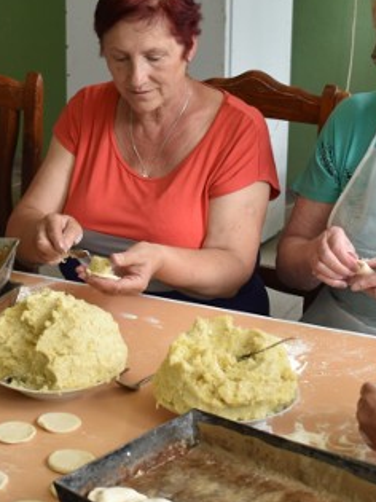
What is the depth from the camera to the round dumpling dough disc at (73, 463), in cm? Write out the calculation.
Edge pixels: (51, 470), (88, 451)
Actual span parallel to the image plane ≈ 6.3 cm
Span in the image = sqrt((88 - 51)^2 + (470 - 451)^2) = 42 px
Focal length ≈ 1120 px
Depth = focal length * actual span / span in the image = 1120 * 6.3 / 42 = 168.0 cm
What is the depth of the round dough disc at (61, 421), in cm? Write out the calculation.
Edge pixels: (36, 422), (82, 422)
Actual span parallel to the image plane ≈ 7.5 cm
Span in the image = 82 - 36 = 46 px
Depth = focal length * actual span / span in the image = 1120 * 7.5 / 46 = 182.6 cm
